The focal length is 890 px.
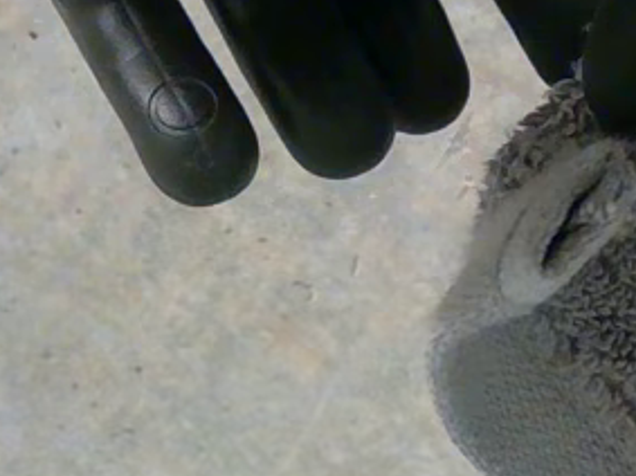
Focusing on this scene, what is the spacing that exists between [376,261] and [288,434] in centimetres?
11.2

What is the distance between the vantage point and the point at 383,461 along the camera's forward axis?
527 millimetres

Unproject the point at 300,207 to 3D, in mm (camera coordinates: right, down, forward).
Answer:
(-9, -18, 517)

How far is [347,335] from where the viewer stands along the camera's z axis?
0.52 m

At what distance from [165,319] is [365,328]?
114 mm

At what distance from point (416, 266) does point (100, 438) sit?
20.5 cm

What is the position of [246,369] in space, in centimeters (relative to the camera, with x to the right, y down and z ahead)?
(-4.0, 7.5, 52.4)

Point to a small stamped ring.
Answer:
[178, 106]

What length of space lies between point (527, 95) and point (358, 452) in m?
0.23

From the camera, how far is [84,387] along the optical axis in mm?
526

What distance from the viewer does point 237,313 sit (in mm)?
522

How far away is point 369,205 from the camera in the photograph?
1.694 feet

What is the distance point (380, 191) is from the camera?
516 millimetres

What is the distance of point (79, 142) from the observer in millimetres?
516

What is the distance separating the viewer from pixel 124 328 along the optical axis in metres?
0.52
